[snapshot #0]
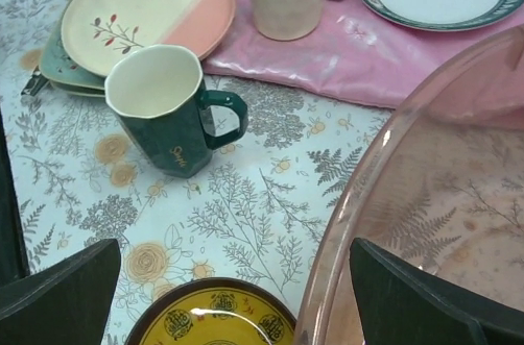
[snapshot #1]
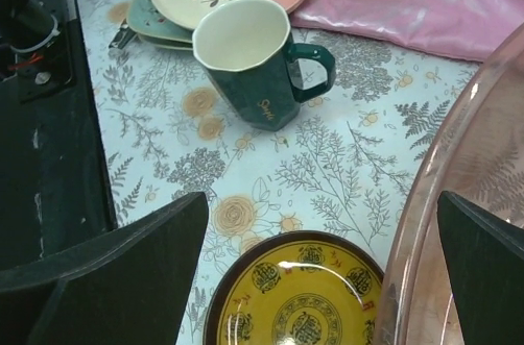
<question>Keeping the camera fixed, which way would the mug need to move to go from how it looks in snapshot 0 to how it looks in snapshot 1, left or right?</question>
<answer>right</answer>
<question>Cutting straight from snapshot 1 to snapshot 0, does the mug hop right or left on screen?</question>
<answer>left</answer>
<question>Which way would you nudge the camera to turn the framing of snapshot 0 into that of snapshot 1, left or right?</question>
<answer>left</answer>
